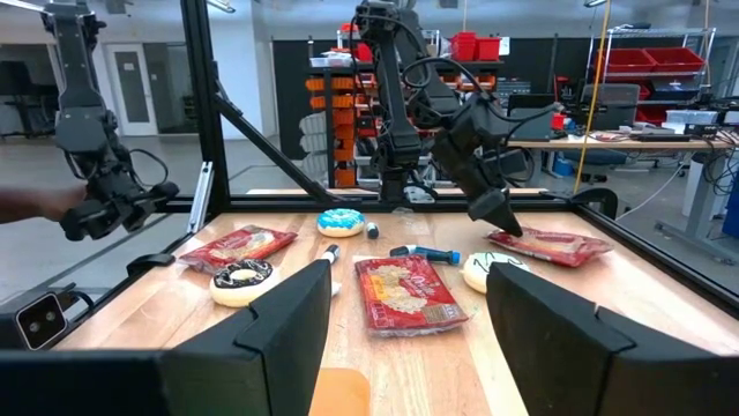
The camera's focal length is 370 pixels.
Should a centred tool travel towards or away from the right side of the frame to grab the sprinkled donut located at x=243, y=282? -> away from
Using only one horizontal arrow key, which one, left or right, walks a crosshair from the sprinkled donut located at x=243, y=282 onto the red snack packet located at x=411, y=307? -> right
